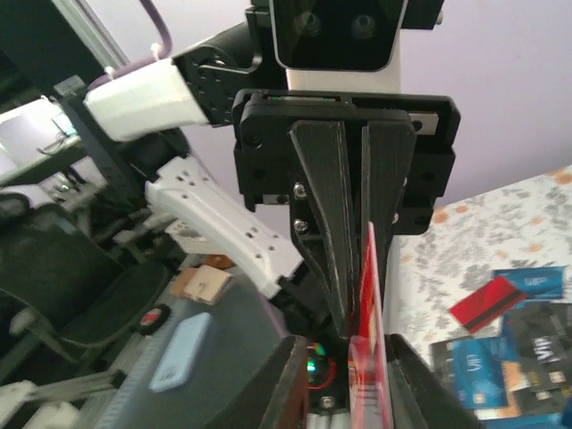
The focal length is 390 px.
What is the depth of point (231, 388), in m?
0.572
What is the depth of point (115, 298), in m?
2.042
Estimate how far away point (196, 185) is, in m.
0.452
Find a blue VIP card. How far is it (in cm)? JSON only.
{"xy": [537, 281], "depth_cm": 47.6}
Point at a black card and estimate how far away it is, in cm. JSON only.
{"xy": [545, 319], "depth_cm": 42.6}
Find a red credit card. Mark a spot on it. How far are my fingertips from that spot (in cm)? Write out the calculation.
Where the fingertips would meet: at (348, 354), depth ≈ 9.5 cm
Red credit card: at (492, 299), depth ≈ 48.6 cm
Forward = object depth - fingertip depth = 48.6 - 9.5 = 39.1 cm
Right of the fingertips ≈ 19.2 cm
Down from the fingertips ≈ 7.0 cm
Total distance = √(forward² + right² + down²) = √(39.1² + 19.2² + 7.0²) = 44.1 cm
